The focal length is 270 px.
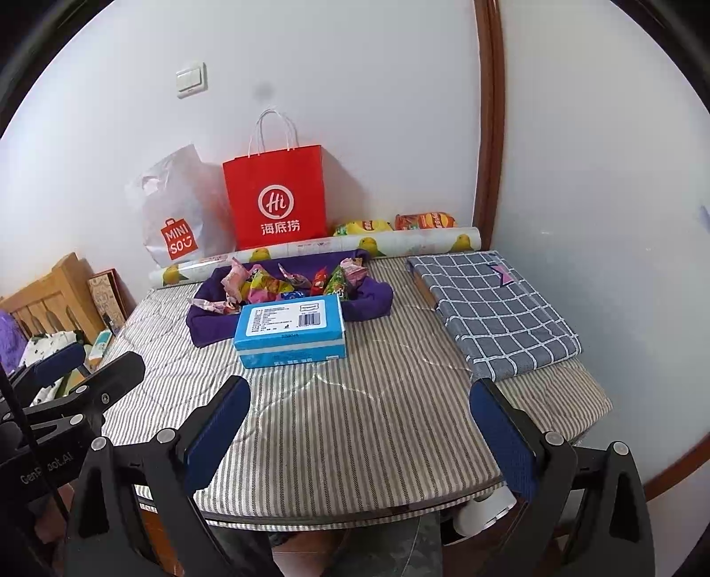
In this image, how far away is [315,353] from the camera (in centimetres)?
37.9

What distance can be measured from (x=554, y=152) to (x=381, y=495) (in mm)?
699

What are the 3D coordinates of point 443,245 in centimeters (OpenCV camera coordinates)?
(20.6, -13.9, 64.7)

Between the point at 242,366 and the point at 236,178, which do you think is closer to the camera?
the point at 242,366

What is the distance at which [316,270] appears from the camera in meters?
0.603

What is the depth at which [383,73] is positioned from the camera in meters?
0.512

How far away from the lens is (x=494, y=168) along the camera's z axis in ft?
2.151

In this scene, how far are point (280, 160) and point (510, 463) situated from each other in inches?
24.77

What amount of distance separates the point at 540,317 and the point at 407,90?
2.049 feet

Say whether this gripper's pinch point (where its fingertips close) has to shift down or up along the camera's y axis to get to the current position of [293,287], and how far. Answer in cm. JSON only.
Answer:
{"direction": "up", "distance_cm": 6.5}

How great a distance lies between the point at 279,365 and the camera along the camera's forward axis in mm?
386

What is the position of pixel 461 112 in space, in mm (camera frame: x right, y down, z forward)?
(282, -530, 593)

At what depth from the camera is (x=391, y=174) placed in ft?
2.271

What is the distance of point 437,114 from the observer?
59.4cm

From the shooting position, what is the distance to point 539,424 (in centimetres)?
27.4

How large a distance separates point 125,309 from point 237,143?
28.78 inches

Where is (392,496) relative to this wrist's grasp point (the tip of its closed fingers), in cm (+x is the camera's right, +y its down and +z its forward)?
(3.2, 16.3, 9.9)

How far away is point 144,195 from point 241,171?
0.836ft

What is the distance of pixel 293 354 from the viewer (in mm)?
373

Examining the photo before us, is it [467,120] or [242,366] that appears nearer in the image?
[242,366]

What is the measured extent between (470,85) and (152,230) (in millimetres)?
934

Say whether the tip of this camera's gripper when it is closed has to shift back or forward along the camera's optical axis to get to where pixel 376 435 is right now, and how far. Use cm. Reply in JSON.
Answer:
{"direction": "forward", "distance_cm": 16.2}

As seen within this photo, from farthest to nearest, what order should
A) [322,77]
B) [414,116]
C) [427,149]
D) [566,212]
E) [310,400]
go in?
[427,149]
[414,116]
[322,77]
[566,212]
[310,400]

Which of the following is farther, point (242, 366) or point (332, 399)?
point (242, 366)

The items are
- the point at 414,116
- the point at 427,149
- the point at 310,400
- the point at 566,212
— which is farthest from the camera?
the point at 427,149

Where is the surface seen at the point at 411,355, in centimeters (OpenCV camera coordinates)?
(7.4, 7.9, 39.2)

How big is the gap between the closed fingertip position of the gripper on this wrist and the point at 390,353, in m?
0.279
